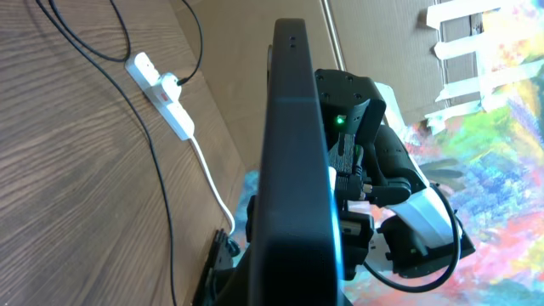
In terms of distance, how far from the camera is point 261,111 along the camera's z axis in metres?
0.953

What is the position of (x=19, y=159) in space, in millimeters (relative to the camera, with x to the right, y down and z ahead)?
(-275, 6, 296)

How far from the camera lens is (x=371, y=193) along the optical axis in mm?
278

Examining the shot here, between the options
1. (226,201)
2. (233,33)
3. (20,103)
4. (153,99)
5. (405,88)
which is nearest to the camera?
(20,103)

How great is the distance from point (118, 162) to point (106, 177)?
1.45 inches

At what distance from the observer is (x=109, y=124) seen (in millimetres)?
439

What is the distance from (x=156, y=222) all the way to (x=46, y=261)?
19.2 cm

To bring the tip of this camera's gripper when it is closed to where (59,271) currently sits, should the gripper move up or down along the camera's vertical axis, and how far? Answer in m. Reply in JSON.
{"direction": "down", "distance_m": 0.097}

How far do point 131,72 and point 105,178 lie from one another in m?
0.231

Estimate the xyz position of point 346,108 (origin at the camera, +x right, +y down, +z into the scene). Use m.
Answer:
(0.058, -0.036, 0.218)

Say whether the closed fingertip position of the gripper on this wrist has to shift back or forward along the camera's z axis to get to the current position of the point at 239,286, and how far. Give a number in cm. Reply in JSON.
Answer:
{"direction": "back", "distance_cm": 2.9}

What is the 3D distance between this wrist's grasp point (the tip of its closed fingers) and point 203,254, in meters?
0.548

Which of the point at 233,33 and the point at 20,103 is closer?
the point at 20,103

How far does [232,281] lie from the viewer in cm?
6.9

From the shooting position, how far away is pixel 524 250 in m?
1.195

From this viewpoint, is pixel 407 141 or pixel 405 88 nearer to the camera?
pixel 405 88

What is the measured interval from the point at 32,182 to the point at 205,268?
1.200 ft

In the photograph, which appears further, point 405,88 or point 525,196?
point 525,196

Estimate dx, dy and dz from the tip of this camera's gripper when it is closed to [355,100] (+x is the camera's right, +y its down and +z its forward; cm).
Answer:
(6.8, -7.7, 12.9)

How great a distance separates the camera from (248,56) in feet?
2.867

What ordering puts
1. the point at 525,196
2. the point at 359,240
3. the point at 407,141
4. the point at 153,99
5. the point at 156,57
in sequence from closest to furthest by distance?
the point at 359,240 < the point at 153,99 < the point at 156,57 < the point at 407,141 < the point at 525,196

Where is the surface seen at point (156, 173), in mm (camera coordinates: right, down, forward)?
(-220, 38, 522)

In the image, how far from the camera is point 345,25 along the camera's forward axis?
2.706 ft

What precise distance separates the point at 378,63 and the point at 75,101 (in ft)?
2.671

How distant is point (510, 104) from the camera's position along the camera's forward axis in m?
0.943

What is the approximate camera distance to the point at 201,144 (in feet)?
2.422

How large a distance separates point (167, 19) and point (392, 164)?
0.752 metres
